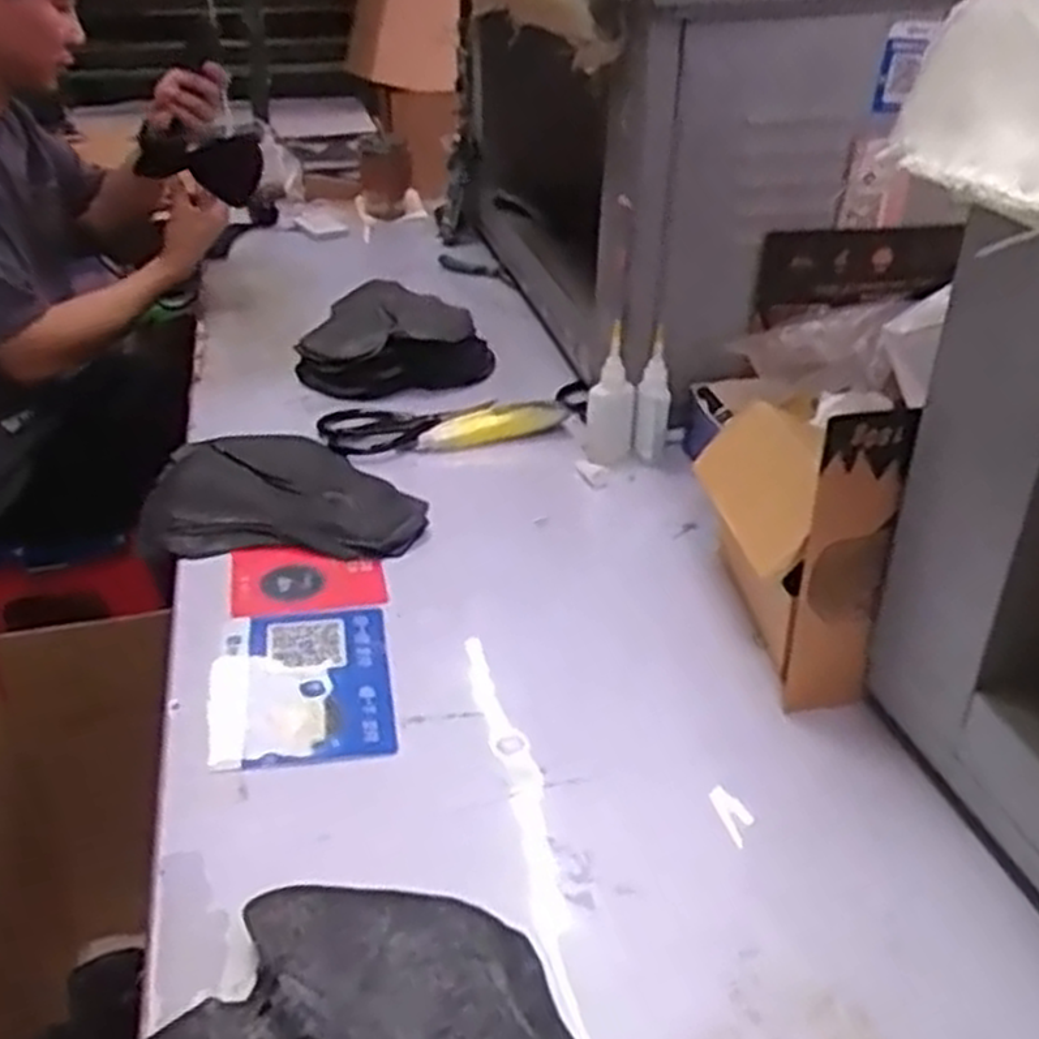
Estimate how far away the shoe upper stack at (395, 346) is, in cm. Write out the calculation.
Edges: (295, 372), (488, 345)
True size ~ 23.1 cm
Size in pixels = sqrt((488 - 295)**2 + (372 - 345)**2) = 195 px
Focal length ~ 1030 px
Distance from the camera = focal length * true size / size in pixels = 1030 * 23.1 / 195 = 122.0 cm
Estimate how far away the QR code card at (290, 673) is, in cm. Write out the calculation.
Edges: (301, 550), (301, 764)
True size ~ 15.7 cm
Size in pixels = 764 - 550 = 214 px
Distance from the camera = focal length * true size / size in pixels = 1030 * 15.7 / 214 = 75.6 cm
